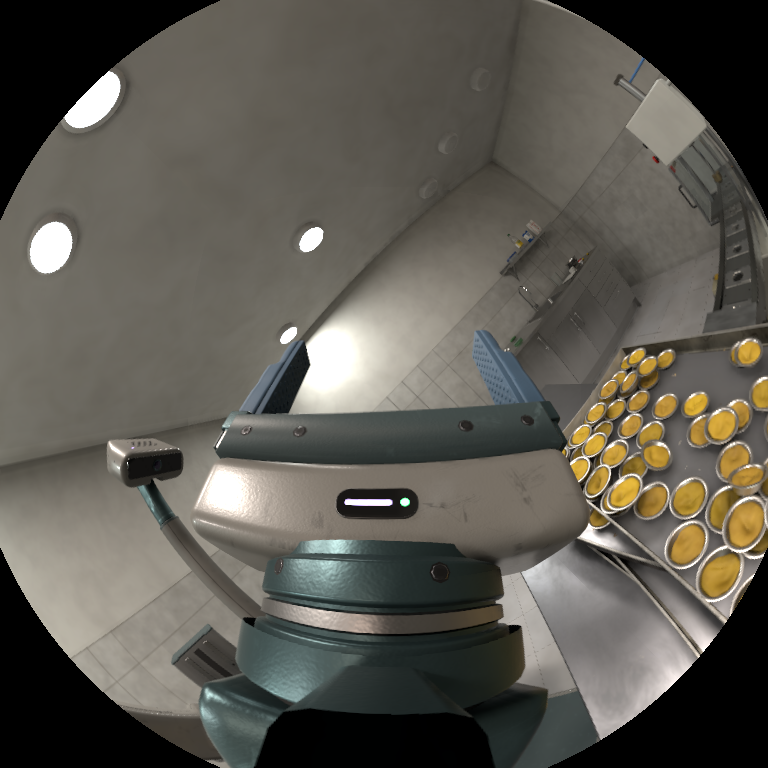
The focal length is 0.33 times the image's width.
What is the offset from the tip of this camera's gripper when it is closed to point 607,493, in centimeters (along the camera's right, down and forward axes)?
(35.2, 19.8, 9.8)

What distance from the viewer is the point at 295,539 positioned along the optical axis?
4.6 cm

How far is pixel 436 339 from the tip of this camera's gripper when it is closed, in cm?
271.9

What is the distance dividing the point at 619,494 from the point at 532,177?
405.6 centimetres

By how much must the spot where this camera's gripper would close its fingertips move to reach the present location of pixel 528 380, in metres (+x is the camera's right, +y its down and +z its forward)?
(0.064, 0.023, -0.057)

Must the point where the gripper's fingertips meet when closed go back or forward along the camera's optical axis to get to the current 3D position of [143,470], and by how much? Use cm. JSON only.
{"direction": "forward", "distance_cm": 12.6}

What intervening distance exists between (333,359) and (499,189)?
10.918ft

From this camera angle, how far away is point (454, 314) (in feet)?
8.944

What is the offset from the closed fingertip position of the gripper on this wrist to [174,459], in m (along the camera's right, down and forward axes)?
(-0.440, 0.182, 0.217)

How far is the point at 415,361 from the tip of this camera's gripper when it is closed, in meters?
2.693

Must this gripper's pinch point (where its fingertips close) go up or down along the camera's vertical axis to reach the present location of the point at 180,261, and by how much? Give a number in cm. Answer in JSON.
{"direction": "up", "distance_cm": 69.5}

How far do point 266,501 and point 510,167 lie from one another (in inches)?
171.51

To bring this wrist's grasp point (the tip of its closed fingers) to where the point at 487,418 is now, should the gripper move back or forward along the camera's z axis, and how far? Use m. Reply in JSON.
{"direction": "back", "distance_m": 0.090}

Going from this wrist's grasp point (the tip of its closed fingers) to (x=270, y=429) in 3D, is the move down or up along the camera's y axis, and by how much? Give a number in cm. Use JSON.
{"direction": "down", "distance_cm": 3.9}

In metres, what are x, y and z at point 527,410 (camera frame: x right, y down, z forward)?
(0.047, 0.009, 0.073)

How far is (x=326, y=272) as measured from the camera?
7.784 feet

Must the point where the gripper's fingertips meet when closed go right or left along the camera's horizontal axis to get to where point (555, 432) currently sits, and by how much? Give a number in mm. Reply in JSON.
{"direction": "right", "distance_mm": 49}

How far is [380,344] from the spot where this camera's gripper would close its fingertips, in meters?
2.754

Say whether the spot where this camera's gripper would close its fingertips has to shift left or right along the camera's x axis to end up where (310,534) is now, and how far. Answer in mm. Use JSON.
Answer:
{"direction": "left", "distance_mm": 20}

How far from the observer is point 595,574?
0.804 feet
